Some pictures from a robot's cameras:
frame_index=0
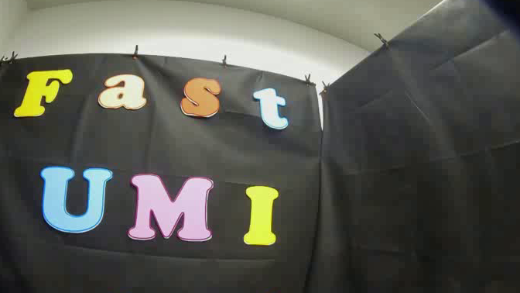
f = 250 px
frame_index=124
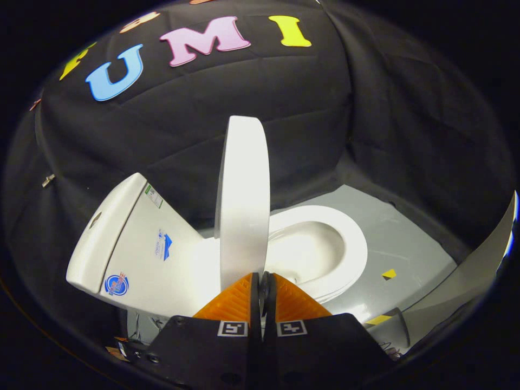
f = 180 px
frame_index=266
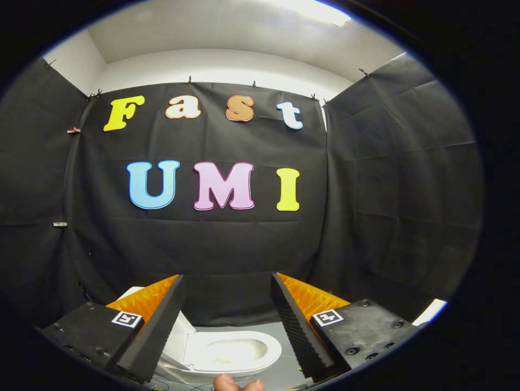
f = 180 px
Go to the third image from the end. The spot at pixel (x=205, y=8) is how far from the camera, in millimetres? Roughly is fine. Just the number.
1932
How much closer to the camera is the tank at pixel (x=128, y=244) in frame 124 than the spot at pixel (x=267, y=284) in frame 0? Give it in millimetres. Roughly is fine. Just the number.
764
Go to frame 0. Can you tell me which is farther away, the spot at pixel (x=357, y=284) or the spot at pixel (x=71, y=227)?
spot at pixel (x=357, y=284)
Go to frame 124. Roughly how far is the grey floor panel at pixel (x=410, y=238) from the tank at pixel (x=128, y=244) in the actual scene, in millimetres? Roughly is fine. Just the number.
1063
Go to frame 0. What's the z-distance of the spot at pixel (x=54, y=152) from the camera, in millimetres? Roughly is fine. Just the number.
853
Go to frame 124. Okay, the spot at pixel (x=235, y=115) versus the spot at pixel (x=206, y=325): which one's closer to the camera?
spot at pixel (x=206, y=325)
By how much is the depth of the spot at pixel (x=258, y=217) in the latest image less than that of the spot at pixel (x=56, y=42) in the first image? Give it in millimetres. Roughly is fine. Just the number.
237
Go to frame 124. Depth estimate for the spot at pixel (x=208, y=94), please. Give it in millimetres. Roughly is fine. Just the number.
596
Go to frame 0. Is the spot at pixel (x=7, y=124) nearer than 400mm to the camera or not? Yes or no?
No
